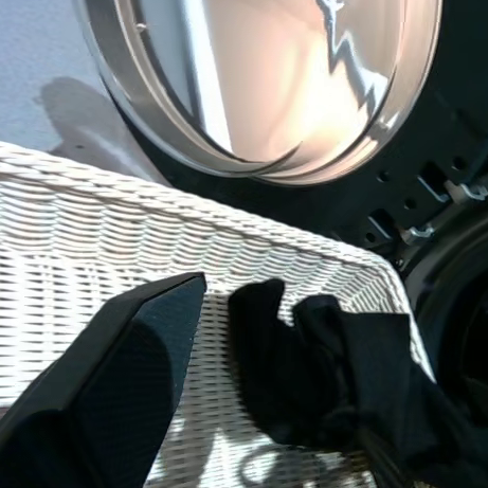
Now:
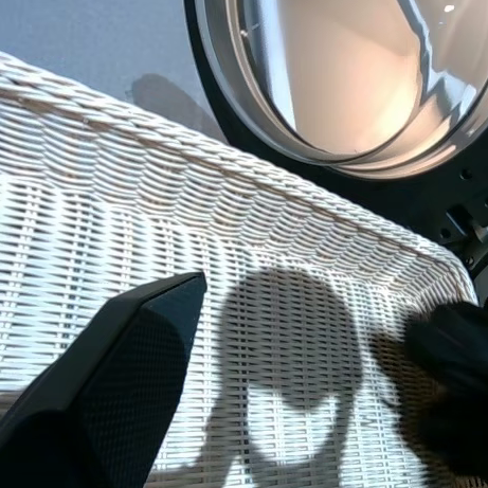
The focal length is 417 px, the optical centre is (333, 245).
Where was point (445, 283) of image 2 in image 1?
[375, 287]
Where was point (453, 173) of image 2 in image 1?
[371, 176]
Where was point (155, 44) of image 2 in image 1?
[66, 45]
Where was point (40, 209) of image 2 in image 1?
out of view
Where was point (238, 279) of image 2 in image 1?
hidden
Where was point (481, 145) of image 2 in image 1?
[395, 147]
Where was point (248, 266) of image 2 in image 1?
hidden
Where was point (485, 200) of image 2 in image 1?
[405, 202]
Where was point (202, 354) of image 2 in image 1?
hidden
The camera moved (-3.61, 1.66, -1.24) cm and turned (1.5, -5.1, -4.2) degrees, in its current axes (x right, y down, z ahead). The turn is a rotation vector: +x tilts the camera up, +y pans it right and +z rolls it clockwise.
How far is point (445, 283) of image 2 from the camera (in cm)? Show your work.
Same point in image 1: (375, 287)
Lens distortion: small
Corrected for the turn = (375, 287) rotated by (-1.5, 5.1, 4.2) degrees = (409, 303)
Shift in x = 409 - 445 = -36 px
Pixels from centre = 409 - 333 = 76 px
Depth = (focal length * move right - pixels from centre * move ahead) / shift = (417 * (-3.61) - 76 * (-1.24)) / (-36) = (-1505.37 - (-94.24)) / (-36) = -1411.13 / (-36) = 39.2 cm
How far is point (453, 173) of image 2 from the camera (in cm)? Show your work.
Same point in image 1: (371, 176)
Lens distortion: small
Corrected for the turn = (371, 176) rotated by (-1.5, 5.1, 4.2) degrees = (413, 191)
Shift in x = 413 - 453 = -40 px
Pixels from centre = 413 - 333 = 80 px
Depth = (focal length * move right - pixels from centre * move ahead) / shift = (417 * (-3.61) - 80 * (-1.24)) / (-40) = (-1505.37 - (-99.2)) / (-40) = -1406.17 / (-40) = 35.2 cm
